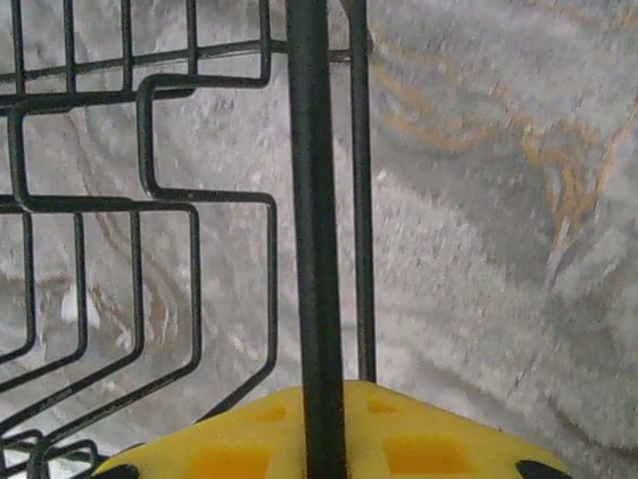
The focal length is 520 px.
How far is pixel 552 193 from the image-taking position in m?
0.16

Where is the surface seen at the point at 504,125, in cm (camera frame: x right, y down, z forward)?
(5.8, -3.6, 15.9)

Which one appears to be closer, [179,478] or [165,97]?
[179,478]

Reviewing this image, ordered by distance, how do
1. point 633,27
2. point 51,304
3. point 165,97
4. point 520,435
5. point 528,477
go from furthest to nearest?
point 51,304 → point 165,97 → point 520,435 → point 633,27 → point 528,477

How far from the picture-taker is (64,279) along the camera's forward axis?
0.23 m

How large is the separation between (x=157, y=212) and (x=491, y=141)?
0.424 ft

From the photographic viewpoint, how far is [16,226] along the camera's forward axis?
9.23 inches

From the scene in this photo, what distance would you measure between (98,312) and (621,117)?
0.21 m

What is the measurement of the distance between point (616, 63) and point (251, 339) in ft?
0.50

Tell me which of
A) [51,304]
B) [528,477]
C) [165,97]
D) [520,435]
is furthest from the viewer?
[51,304]

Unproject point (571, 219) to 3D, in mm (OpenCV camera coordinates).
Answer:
(77, -6, 156)

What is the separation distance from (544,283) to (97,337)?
18.0 cm

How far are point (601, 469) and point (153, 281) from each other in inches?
6.72

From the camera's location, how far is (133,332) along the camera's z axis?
21.8cm

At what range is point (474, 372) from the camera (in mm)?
172

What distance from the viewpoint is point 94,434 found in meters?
0.23

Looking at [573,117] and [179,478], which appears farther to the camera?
[573,117]

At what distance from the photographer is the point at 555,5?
0.15 meters

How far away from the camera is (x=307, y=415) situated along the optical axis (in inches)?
2.49

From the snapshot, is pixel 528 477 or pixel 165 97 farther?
pixel 165 97

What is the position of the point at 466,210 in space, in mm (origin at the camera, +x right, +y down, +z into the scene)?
(47, -10, 166)

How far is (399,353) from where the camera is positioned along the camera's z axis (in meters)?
0.18

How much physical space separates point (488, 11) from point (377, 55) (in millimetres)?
37
